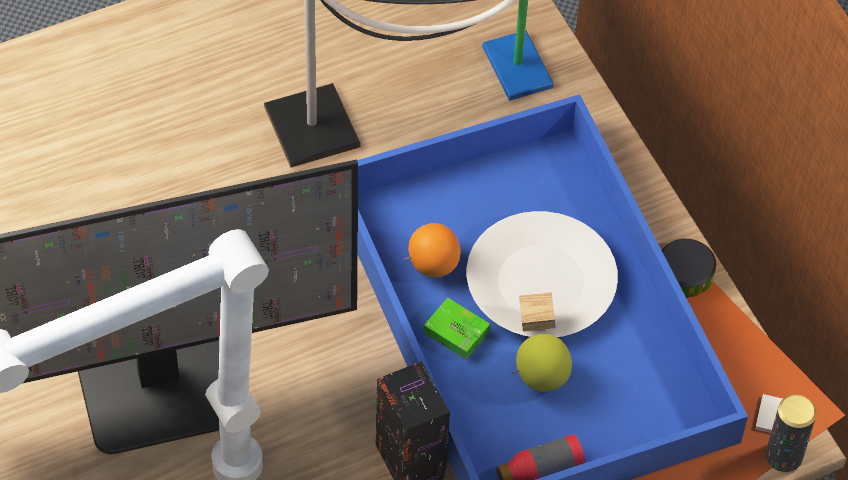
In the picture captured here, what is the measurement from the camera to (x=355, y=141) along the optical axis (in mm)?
3886

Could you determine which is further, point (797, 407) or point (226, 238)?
point (797, 407)

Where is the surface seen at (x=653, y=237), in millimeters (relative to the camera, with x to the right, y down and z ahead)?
(335, -4, 3727)

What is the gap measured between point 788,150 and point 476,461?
79.5cm

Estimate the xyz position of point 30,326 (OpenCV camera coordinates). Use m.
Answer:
(-0.526, 0.116, 3.413)

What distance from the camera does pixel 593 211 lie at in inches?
151.09

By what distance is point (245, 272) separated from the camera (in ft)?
10.301

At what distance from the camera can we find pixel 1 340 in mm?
3163

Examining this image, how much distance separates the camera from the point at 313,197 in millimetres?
3346

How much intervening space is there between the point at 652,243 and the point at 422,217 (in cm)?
35.3

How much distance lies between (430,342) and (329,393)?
16.8 centimetres

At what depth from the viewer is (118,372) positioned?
3653mm

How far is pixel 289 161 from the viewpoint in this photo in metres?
3.864

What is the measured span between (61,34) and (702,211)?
117.4 centimetres

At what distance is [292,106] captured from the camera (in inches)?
154.31

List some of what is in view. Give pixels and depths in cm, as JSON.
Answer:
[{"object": "box", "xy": [412, 425], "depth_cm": 341.5}]

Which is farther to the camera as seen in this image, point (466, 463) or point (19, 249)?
point (466, 463)

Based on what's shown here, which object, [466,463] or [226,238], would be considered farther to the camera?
[466,463]
